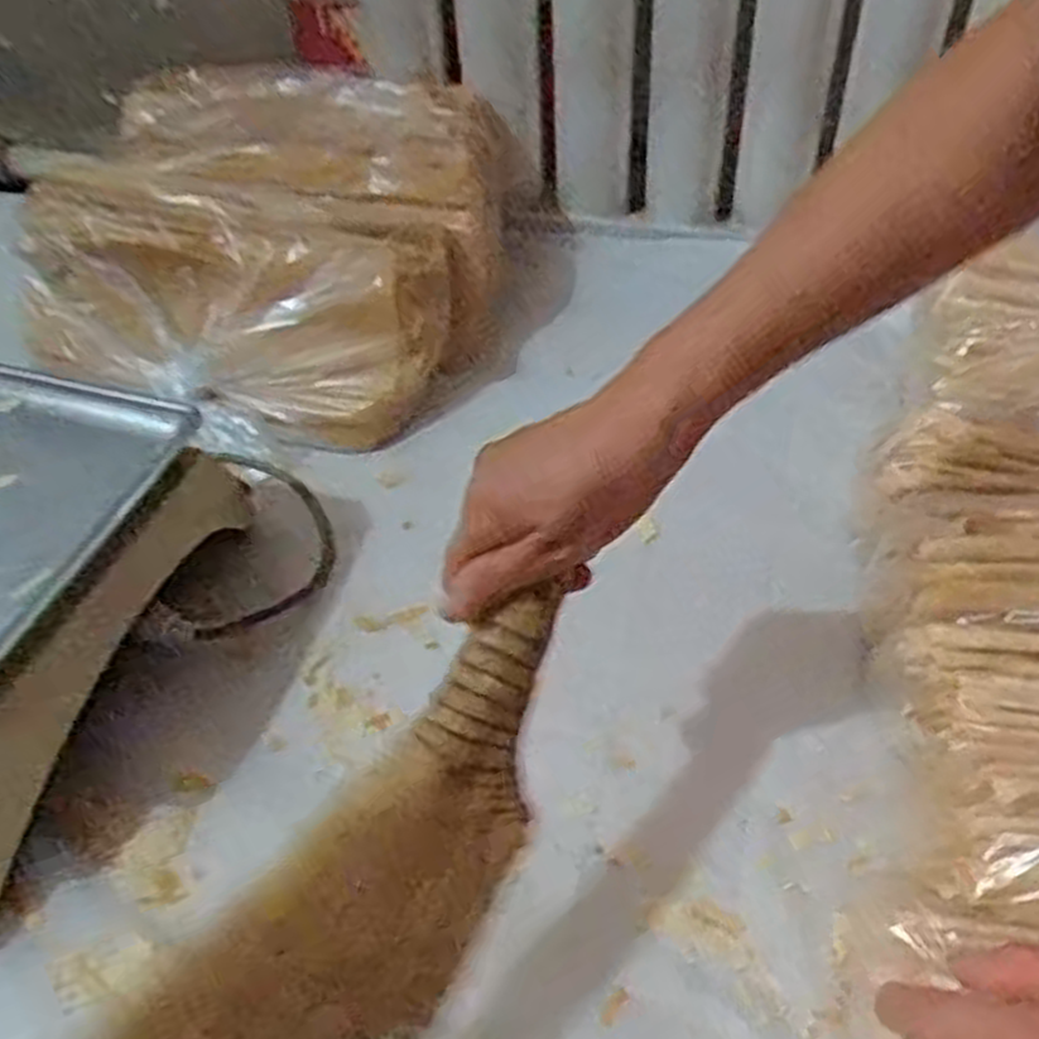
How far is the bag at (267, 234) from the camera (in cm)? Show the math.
Opposite edges: (21, 256), (506, 256)
Actual size: about 38.9 cm
Size in the image = 506 - 21 = 485 px
Focal length: about 960 px
Distance from the camera = focal length * actual size / size in the image = 960 * 38.9 / 485 = 77.0 cm
